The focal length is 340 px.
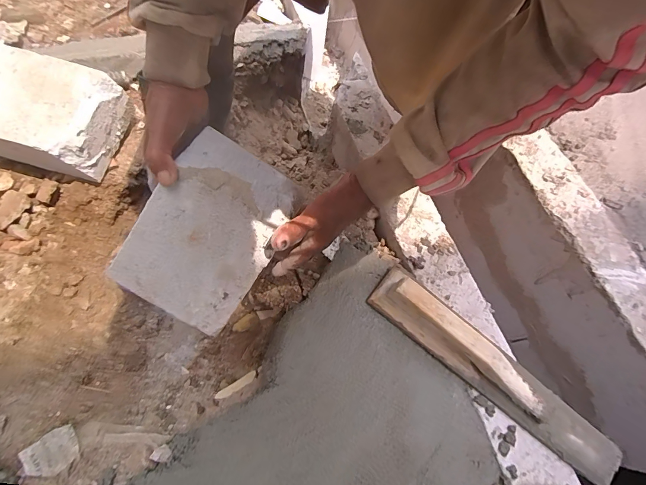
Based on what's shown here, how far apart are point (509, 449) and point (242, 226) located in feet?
1.59

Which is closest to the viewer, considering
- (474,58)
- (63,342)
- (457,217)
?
(474,58)

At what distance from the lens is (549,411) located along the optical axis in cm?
52.0

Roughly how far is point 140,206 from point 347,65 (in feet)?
3.21

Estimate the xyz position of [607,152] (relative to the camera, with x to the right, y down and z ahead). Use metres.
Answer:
(0.585, -0.188, 0.747)

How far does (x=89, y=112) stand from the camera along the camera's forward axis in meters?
0.52

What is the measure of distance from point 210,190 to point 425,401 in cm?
42.2

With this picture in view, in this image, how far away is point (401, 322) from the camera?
0.54 m

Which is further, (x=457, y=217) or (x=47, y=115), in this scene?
(x=457, y=217)

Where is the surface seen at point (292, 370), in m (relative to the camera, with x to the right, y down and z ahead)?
(-0.046, 0.187, 0.508)

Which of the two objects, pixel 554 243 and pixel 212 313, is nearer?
pixel 212 313

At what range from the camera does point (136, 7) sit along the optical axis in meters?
0.32

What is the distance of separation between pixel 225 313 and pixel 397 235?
0.35 m

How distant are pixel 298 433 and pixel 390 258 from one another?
31.8 centimetres

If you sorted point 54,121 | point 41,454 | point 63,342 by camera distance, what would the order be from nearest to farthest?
1. point 41,454
2. point 54,121
3. point 63,342

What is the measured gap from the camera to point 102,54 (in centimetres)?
68.2

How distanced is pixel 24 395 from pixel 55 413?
0.183ft

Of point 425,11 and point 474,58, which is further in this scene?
point 425,11

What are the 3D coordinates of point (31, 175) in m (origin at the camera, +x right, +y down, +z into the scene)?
(-0.533, -0.123, 0.588)

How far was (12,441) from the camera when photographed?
1.572 ft

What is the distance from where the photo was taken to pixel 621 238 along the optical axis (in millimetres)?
658

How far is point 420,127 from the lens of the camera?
355 millimetres

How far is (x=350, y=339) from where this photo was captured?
0.53m
